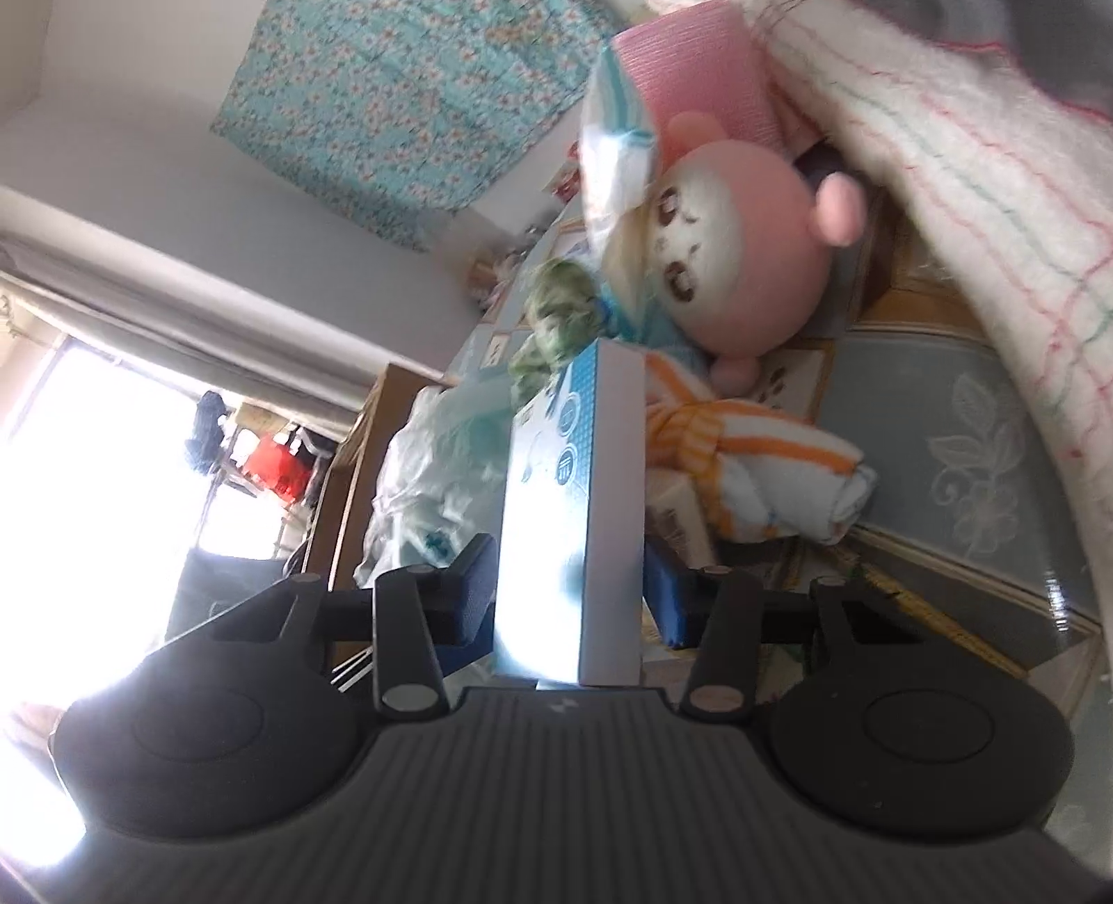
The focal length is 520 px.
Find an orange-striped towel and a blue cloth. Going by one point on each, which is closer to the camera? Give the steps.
Orange-striped towel: pixel (766, 472), depth ≈ 16.2 cm
Blue cloth: pixel (388, 108), depth ≈ 154.6 cm
Compare the depths: 16.2 < 154.6
Closer: orange-striped towel
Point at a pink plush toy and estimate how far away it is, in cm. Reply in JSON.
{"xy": [739, 240], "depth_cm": 18.1}
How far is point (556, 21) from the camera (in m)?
1.303
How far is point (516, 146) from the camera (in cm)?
169.0
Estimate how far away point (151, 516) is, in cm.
219.8
